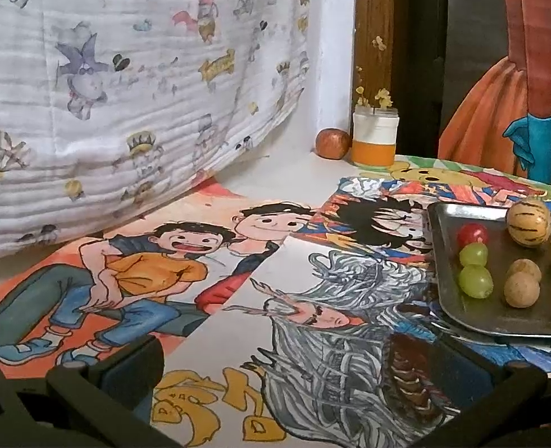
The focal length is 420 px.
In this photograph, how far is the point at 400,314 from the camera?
244mm

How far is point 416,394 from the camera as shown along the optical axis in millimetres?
166

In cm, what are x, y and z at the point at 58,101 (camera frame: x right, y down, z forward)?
(-15.4, -8.7, 25.7)

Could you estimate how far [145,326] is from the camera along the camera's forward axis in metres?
0.227

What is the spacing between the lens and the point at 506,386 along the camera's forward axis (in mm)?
75

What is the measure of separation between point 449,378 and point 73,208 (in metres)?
0.276

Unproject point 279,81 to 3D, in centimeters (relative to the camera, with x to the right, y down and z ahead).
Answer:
(0.5, -19.7, 55.3)

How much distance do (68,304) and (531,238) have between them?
1.310 ft

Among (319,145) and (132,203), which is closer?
(132,203)

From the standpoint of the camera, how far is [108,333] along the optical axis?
0.711ft

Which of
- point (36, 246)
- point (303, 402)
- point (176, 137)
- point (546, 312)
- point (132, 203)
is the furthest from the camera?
point (176, 137)

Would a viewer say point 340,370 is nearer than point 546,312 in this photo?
Yes

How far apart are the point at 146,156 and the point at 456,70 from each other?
0.789 meters

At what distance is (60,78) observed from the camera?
25.3 centimetres

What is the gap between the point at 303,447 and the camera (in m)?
0.134

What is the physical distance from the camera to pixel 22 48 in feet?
0.719

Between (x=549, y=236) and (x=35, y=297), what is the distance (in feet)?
1.476

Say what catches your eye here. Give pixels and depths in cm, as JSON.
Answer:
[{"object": "metal tray", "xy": [454, 299], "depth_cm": 24.7}, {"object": "cartoon posters", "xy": [158, 276], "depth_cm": 29.1}]
